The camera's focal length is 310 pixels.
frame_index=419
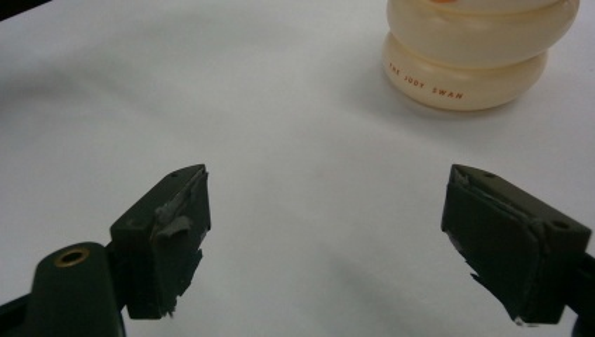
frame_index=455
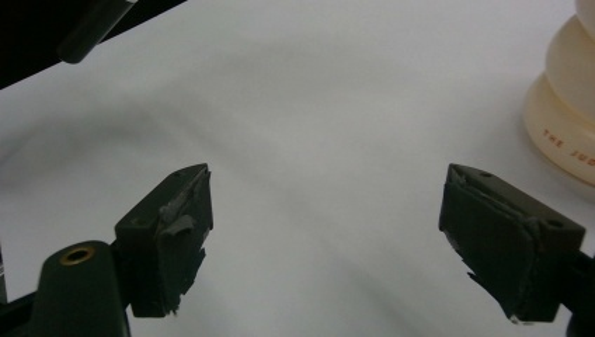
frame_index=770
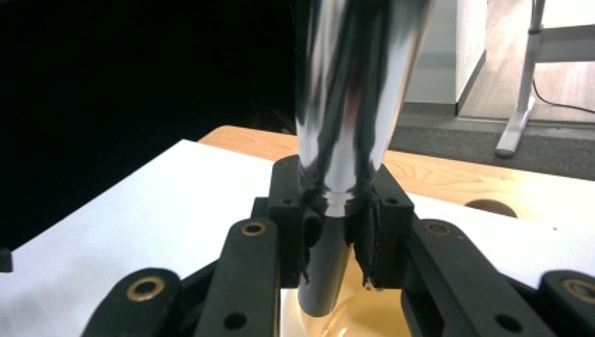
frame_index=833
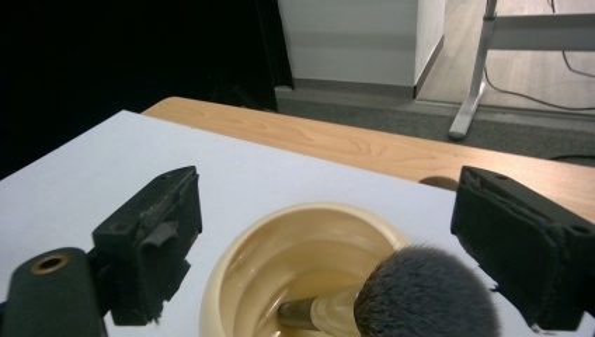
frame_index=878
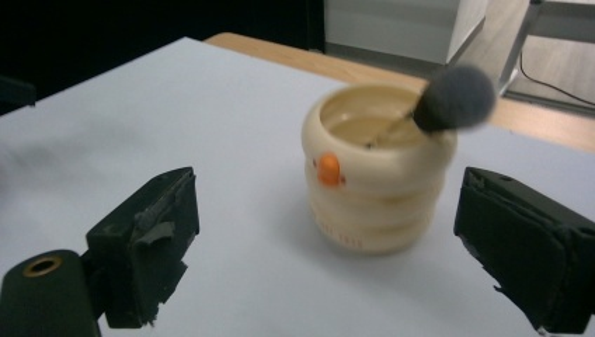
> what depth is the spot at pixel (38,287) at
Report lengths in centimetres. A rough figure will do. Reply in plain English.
Around 5 cm.
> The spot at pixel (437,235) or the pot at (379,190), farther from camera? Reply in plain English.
The spot at pixel (437,235) is further.
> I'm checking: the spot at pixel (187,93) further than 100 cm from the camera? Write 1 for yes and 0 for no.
0
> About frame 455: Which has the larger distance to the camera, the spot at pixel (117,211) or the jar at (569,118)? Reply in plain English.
The spot at pixel (117,211), by depth.
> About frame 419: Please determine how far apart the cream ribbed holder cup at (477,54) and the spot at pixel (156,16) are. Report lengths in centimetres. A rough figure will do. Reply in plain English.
Best guess: 35 cm.
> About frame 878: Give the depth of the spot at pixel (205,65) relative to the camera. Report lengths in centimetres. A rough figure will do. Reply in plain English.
I'd estimate 52 cm.
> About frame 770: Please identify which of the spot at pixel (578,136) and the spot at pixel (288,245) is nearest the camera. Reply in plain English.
Going with the spot at pixel (288,245).
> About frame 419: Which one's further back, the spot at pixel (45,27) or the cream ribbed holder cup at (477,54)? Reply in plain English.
That would be the spot at pixel (45,27).
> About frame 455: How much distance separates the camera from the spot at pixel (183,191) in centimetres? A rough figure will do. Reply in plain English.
It's about 8 cm away.
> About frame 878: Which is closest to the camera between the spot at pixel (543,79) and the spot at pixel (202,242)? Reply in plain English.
the spot at pixel (202,242)
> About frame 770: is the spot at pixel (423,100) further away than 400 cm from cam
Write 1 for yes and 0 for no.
0
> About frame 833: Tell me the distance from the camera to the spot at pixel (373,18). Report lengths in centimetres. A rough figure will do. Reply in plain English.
It's 144 cm away.
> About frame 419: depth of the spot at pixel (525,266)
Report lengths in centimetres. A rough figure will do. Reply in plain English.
It's 7 cm away.
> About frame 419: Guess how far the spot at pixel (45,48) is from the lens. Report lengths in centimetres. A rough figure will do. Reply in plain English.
Maybe 34 cm.
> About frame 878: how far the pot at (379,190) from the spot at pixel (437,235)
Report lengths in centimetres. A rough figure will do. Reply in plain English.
Roughly 9 cm in a straight line.
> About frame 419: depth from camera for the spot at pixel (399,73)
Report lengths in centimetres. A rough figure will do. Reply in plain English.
That's 20 cm.
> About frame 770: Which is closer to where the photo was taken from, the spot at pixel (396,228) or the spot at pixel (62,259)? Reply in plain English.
Closer: the spot at pixel (396,228)
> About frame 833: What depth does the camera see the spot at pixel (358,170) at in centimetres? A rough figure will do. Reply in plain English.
32 cm.
